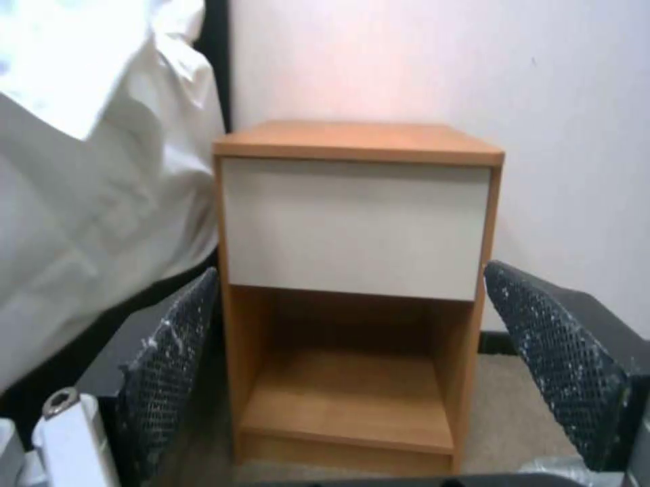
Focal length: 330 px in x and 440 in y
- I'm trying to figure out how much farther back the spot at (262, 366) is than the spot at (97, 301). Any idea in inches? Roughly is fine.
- Roughly 15 in farther from the camera.
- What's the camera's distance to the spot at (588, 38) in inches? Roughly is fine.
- The spot at (588, 38) sits about 27 in away.
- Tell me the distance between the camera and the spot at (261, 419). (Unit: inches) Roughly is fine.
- Close to 24 in.
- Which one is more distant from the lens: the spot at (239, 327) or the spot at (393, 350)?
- The spot at (393, 350) is farther.
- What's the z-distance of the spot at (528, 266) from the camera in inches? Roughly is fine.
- Depth: 32 in.
